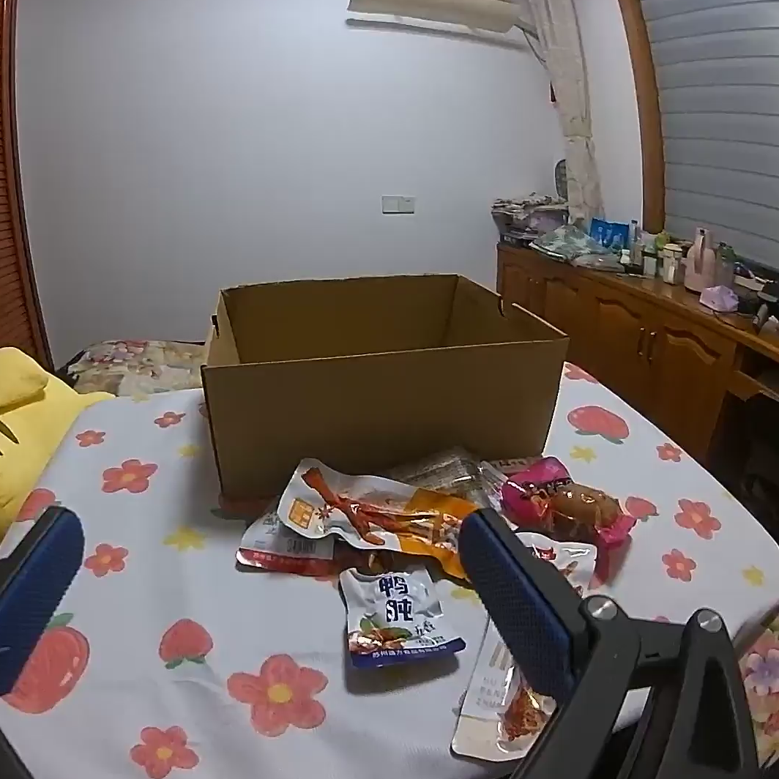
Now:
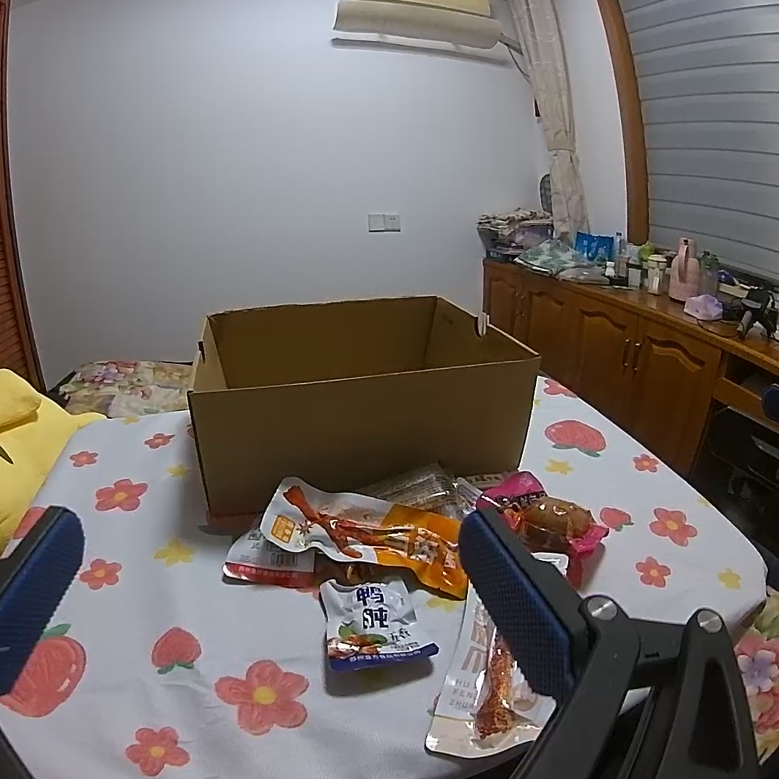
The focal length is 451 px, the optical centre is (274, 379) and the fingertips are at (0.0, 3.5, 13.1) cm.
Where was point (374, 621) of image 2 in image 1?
[398, 614]
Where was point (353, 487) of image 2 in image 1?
[374, 470]
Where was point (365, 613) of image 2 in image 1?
[388, 605]
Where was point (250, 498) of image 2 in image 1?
[266, 481]
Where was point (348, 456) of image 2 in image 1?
[368, 437]
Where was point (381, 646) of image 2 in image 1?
[405, 641]
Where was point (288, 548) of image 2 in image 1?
[306, 533]
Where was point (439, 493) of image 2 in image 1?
[464, 477]
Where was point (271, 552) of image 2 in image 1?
[288, 538]
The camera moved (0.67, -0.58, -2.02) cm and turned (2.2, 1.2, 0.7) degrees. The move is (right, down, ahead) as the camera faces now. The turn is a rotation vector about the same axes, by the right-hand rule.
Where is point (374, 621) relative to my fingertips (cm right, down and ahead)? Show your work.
Match in image 1: (398, 614)
Lens distortion: too large to triangulate
Estimated depth: about 24.7 cm
Right of the camera: about 6.2 cm
Down from the camera: about 15.1 cm
From the fingertips = (right, down, depth) - fingertips = (6.2, 15.1, 24.7) - (0.0, 3.5, 13.1) = (6.2, 11.6, 11.6) cm
Between the fingers? no
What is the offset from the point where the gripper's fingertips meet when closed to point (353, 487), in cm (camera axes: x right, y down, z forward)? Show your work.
Match in image 1: (374, 470)
Lens distortion: small
Corrected for the turn = (374, 470) rotated by (-2.2, -1.2, -0.7) degrees = (366, 487)
Shift in x = 366 - 353 = 13 px
Pixels from centre = 366 - 274 = 92 px
Depth = (focal length * move right - pixels from centre * move ahead) / shift = (451 * 0.67 - 92 * (-2.02)) / 13 = (302.17 - (-185.84)) / 13 = 488.01 / 13 = 37.5 cm
Right of the camera: about 6.8 cm
Down from the camera: about 9.3 cm
From the fingertips = (right, down, depth) - fingertips = (6.8, 9.3, 37.5) - (0.0, 3.5, 13.1) = (6.8, 5.8, 24.4) cm
Between the fingers? no
